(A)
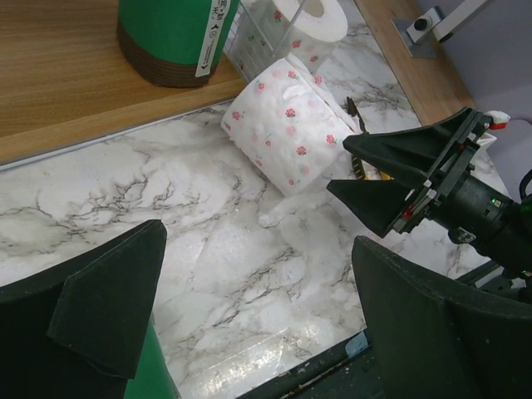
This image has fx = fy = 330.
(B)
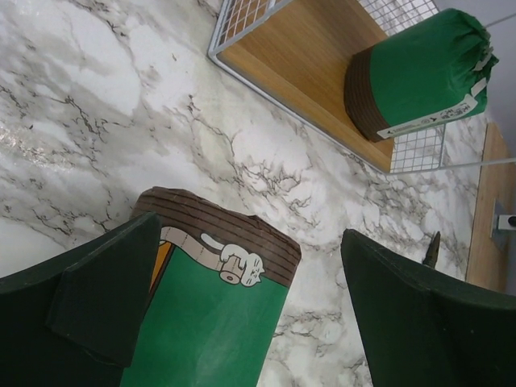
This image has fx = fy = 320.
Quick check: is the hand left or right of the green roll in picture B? left
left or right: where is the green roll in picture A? left
